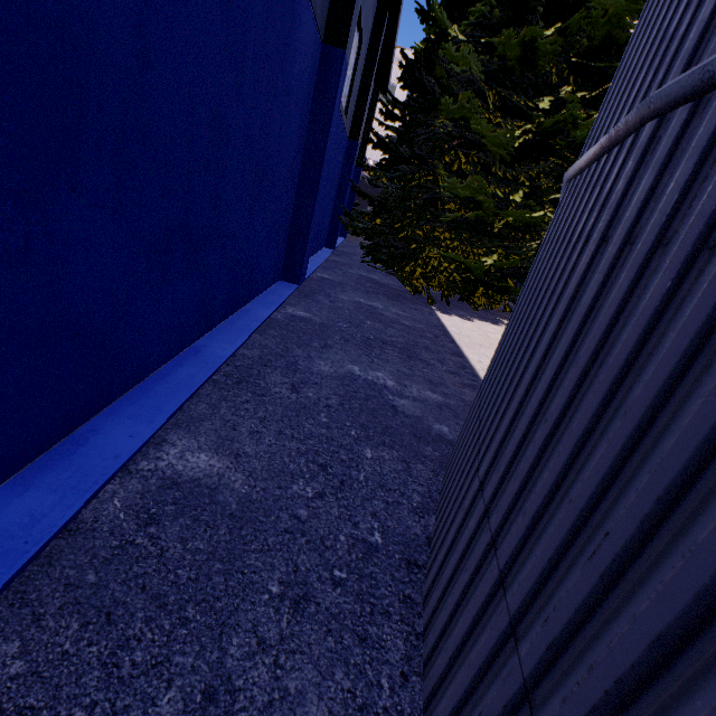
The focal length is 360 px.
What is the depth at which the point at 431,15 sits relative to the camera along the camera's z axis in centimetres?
991

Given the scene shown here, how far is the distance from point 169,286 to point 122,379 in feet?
3.41

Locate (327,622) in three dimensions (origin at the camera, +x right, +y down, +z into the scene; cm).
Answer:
(-17, 150, 203)

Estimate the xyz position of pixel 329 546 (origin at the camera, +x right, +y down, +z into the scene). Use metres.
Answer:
(-0.20, 1.31, 2.49)

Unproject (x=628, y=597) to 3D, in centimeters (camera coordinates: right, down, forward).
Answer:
(62, 55, 83)

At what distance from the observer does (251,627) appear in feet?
6.28

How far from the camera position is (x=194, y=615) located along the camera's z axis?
1895mm

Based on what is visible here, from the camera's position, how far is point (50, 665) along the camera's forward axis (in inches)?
62.2

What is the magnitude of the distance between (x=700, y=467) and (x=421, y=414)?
153 inches

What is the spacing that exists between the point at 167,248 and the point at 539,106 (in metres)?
11.5

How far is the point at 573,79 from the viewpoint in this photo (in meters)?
12.0

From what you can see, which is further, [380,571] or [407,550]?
[407,550]

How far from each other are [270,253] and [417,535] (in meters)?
6.35

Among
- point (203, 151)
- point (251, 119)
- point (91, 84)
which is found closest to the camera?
point (91, 84)

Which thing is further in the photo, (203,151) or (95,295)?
(203,151)

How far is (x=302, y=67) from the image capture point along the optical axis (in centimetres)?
645

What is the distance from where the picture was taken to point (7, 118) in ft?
5.65

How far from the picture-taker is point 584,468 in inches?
44.3

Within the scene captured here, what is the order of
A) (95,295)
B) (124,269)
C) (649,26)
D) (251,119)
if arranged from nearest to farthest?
(649,26) → (95,295) → (124,269) → (251,119)

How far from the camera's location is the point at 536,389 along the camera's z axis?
5.33ft

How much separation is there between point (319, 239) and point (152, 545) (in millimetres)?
14746

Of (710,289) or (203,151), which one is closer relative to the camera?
(710,289)

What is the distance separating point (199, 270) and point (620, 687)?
4.64 metres
